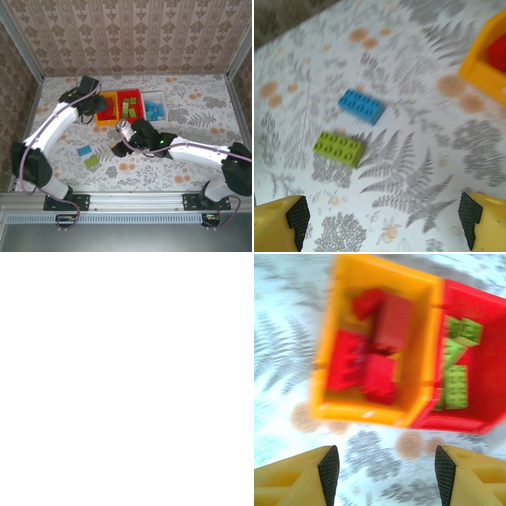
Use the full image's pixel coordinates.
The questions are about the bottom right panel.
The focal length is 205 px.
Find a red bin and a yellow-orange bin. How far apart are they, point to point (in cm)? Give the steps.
Red bin: pixel (465, 424), depth ≈ 27.3 cm
Yellow-orange bin: pixel (366, 411), depth ≈ 23.5 cm
Gap in the image plane ≈ 13.2 cm
Depth gap = 27.3 − 23.5 = 3.8 cm
Total distance = √(gap in the image plane² + depth gap²) = √(13.2² + 3.8²) = 13.7 cm
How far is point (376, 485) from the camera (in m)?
0.28
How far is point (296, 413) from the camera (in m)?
0.25
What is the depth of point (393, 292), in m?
0.25
